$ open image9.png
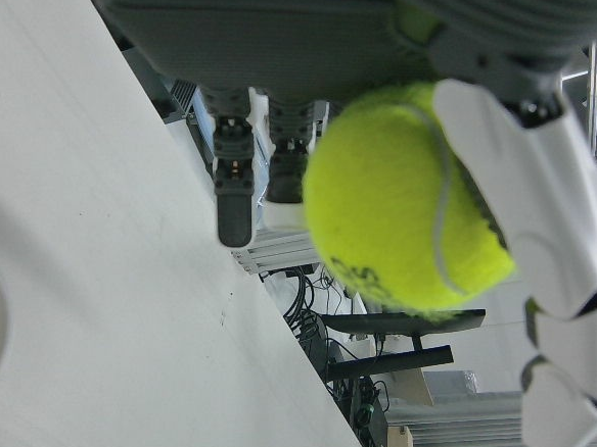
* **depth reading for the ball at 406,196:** 0.099m
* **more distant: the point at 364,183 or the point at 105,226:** The point at 105,226
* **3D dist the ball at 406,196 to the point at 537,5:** 0.045m
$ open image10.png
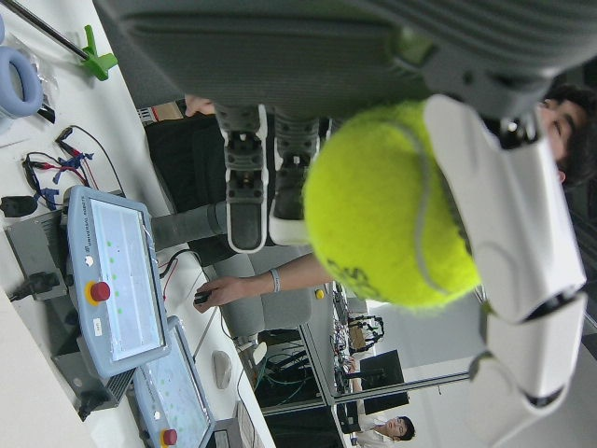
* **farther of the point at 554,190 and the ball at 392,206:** The ball at 392,206
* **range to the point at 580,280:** 0.080m
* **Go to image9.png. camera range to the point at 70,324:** 0.397m
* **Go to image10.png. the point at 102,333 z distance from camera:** 0.614m
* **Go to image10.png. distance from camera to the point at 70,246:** 0.608m
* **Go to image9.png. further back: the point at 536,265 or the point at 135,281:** The point at 135,281
